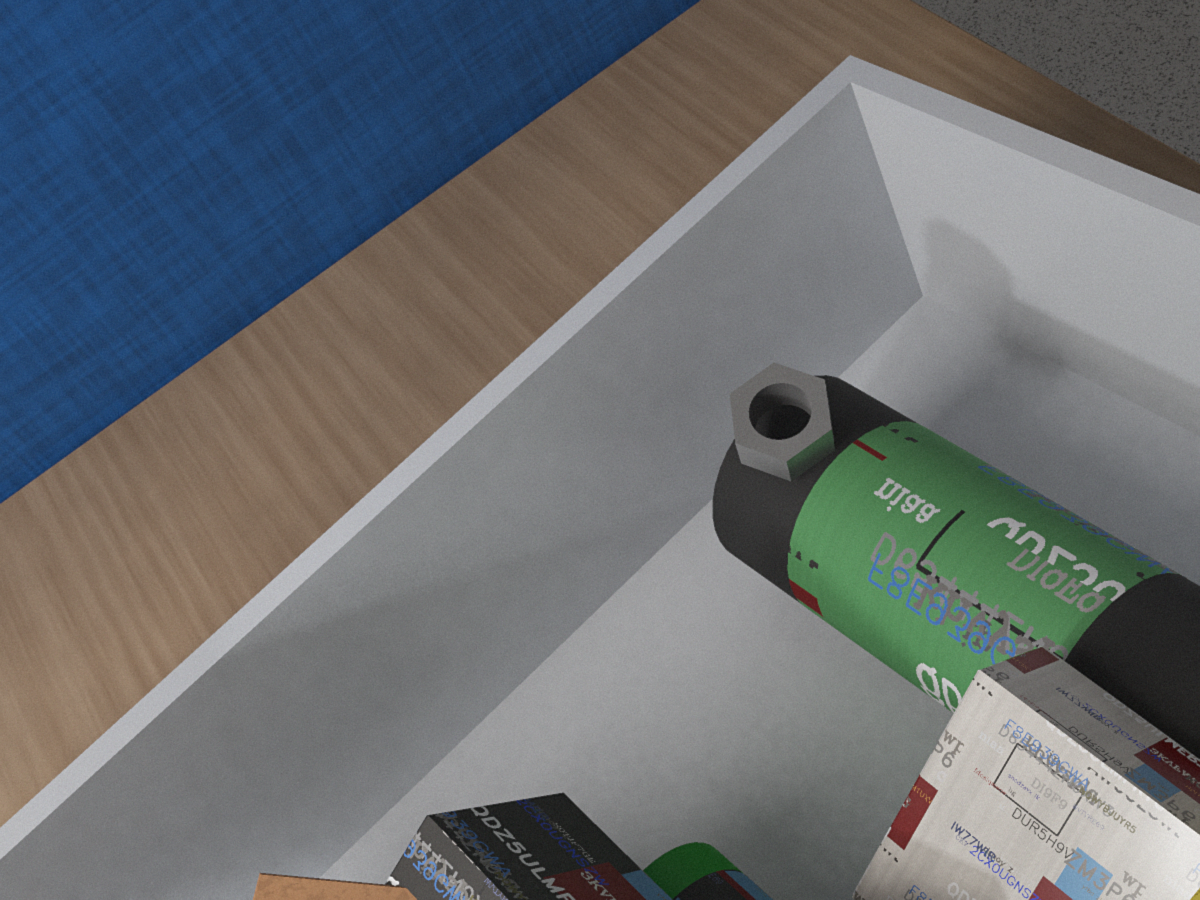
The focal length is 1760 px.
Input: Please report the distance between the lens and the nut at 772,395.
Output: approximately 599 millimeters
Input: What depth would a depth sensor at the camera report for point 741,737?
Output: approximately 630 millimeters
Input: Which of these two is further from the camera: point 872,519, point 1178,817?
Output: point 872,519
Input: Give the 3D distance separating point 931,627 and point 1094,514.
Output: approximately 114 millimeters
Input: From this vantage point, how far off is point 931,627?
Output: approximately 554 millimeters
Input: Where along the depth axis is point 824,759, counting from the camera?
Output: approximately 612 millimeters
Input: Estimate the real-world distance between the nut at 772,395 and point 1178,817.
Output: approximately 208 millimeters
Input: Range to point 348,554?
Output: approximately 597 millimeters
